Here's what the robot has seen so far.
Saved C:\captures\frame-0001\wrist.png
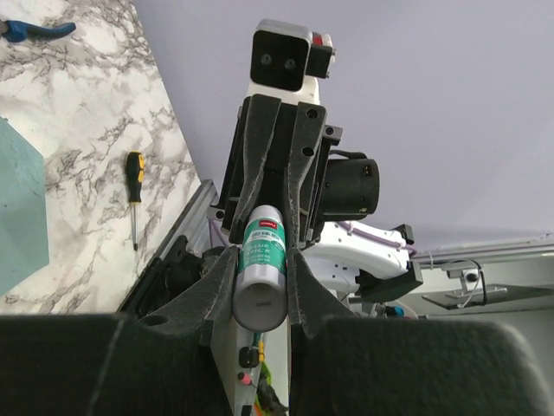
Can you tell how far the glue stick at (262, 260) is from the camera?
5 inches
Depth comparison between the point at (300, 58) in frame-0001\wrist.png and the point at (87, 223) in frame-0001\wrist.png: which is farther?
the point at (87, 223) in frame-0001\wrist.png
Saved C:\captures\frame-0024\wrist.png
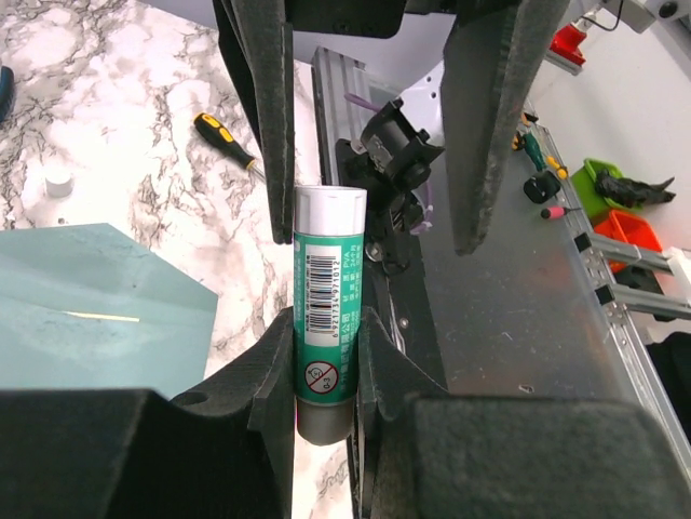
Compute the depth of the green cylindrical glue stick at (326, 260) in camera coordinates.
4 inches
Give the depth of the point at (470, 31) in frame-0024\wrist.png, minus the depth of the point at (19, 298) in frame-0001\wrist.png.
-9 inches
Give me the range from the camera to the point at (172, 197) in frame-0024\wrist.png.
18 inches
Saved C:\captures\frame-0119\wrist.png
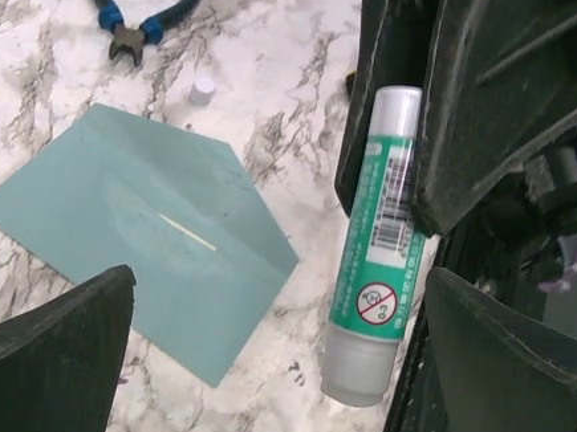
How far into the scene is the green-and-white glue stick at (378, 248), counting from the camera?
5 inches
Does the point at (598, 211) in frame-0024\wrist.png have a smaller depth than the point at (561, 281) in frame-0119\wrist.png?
no
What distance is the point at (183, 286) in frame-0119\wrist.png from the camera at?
16 inches
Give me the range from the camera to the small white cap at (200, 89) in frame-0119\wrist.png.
19 inches
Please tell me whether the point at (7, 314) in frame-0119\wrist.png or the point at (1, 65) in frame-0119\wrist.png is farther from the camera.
the point at (1, 65) in frame-0119\wrist.png
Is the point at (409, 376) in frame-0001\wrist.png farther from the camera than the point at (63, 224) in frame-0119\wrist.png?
no
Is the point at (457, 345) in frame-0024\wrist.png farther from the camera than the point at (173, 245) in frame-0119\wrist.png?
yes
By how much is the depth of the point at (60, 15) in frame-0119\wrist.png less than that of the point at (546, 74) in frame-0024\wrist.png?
86 inches
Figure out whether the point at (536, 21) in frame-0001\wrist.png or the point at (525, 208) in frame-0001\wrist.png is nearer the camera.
the point at (536, 21) in frame-0001\wrist.png
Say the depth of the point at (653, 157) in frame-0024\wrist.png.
86 inches
